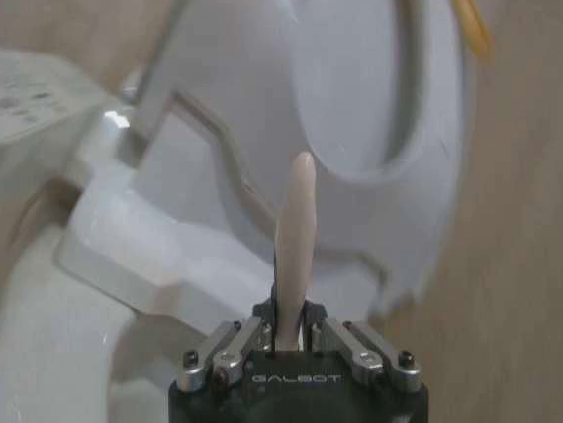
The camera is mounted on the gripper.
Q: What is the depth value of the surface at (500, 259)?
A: ~0.668 metres
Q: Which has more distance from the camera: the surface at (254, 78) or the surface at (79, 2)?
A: The surface at (79, 2)
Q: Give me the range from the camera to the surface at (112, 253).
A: ~0.264 metres
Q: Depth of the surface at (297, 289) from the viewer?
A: ~0.181 metres
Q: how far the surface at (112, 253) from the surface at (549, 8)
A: ~1.064 metres
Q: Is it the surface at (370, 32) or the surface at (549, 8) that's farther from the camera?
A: The surface at (549, 8)
